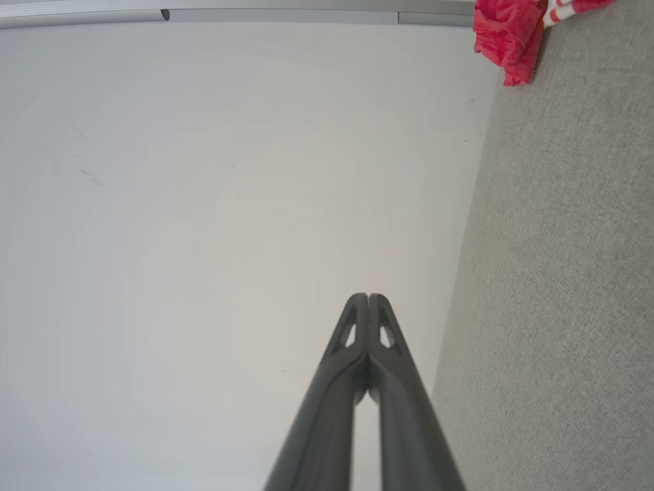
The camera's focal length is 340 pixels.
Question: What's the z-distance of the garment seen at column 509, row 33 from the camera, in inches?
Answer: 8.1 in.

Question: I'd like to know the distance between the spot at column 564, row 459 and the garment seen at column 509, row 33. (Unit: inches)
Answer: 10.5 in.

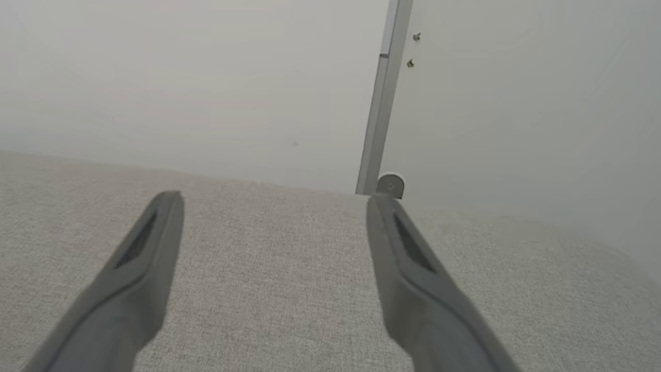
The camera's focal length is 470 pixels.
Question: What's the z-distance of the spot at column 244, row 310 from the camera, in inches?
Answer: 11.8 in.

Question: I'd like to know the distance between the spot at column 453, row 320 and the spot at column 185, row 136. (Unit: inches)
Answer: 24.5 in.

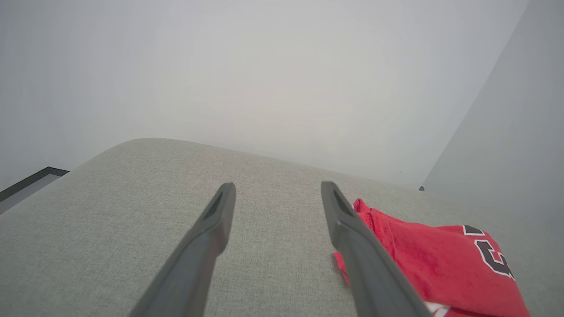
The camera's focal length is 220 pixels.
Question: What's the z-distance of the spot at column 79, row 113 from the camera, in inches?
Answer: 27.9 in.

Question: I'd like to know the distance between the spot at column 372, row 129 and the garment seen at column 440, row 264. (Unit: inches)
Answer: 20.0 in.

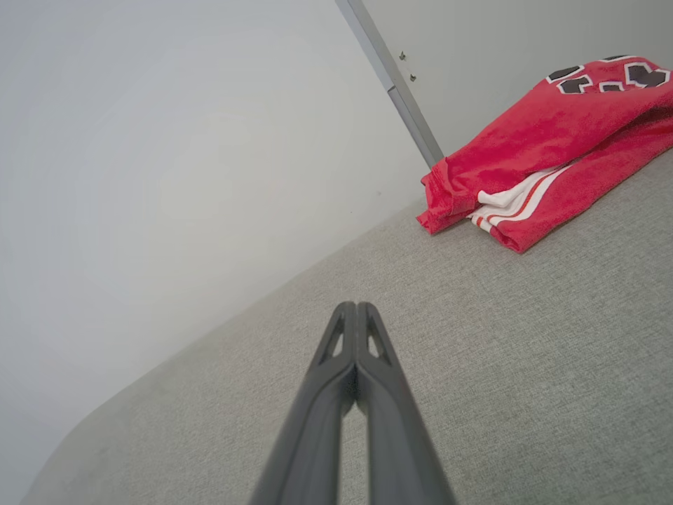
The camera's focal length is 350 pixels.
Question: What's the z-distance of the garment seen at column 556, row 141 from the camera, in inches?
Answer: 10.2 in.

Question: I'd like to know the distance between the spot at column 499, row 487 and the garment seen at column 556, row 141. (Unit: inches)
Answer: 9.6 in.

